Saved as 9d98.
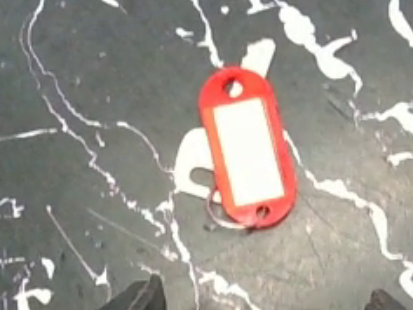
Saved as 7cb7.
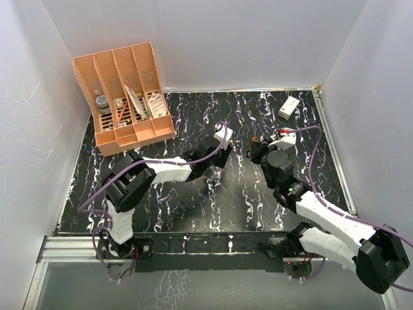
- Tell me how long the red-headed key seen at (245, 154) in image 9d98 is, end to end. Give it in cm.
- 4.9 cm.
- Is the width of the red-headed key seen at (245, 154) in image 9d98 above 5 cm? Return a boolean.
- False
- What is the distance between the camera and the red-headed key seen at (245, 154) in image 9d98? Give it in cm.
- 19.8 cm.
